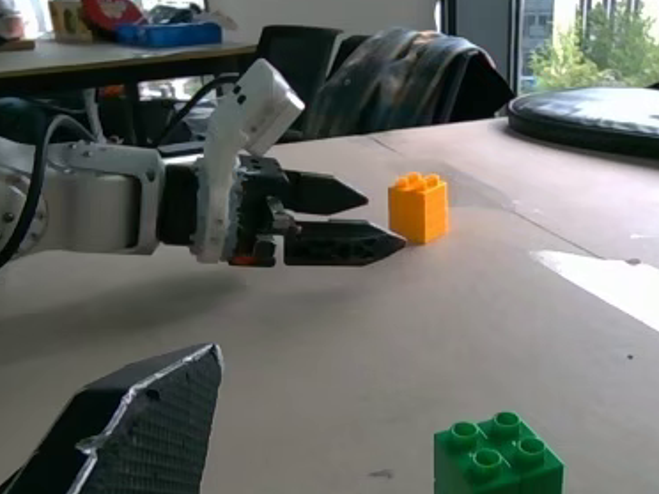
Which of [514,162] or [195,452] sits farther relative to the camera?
[514,162]

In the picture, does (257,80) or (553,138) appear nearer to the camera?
(257,80)

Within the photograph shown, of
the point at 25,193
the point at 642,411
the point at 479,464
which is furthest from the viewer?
the point at 25,193

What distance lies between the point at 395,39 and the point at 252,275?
708 millimetres

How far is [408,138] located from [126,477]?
739mm

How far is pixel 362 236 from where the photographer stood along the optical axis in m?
0.43

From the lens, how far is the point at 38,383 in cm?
35.3

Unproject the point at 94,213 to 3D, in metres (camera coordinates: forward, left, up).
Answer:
(0.395, 0.126, 0.018)

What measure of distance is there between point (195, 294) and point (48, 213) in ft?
0.30

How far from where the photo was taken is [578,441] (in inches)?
10.73

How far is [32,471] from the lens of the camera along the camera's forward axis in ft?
0.22

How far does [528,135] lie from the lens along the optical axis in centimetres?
77.7

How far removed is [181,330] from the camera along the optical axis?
0.39 metres

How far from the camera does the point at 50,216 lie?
39.1 cm

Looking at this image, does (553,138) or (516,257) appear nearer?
(516,257)

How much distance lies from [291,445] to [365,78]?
829 millimetres

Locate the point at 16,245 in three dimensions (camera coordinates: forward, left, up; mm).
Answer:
(379, 160, 0)

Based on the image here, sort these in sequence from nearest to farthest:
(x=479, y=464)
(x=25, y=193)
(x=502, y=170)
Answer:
(x=479, y=464) → (x=25, y=193) → (x=502, y=170)

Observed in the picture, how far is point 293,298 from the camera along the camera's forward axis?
417 millimetres

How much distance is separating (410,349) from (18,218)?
0.21m

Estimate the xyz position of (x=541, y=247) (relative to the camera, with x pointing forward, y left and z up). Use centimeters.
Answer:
(46.9, -14.6, 0.0)

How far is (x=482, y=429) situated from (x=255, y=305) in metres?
0.21

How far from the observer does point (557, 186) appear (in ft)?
1.94
